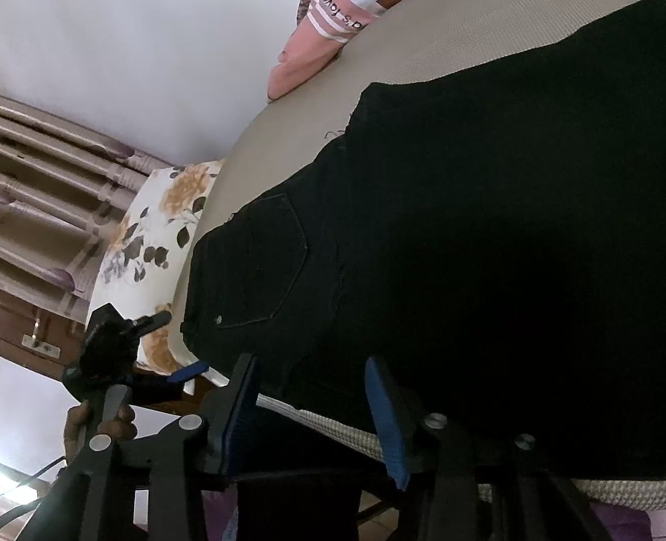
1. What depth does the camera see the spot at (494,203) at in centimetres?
12.8 cm
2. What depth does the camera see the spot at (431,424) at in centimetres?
7.7 cm
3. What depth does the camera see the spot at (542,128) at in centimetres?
11.4 cm
